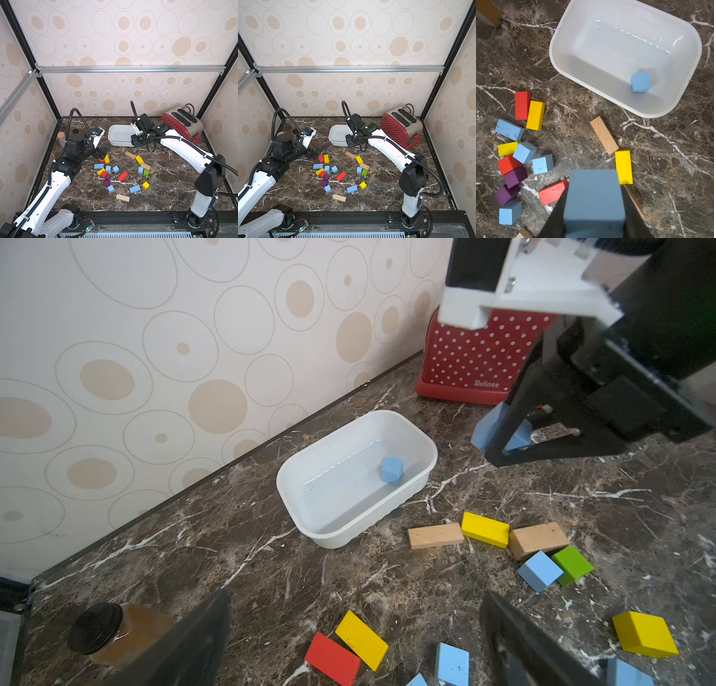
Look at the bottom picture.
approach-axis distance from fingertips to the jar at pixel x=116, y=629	97 mm
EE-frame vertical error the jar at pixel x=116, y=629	down: 177 mm
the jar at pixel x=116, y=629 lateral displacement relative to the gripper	left: 251 mm
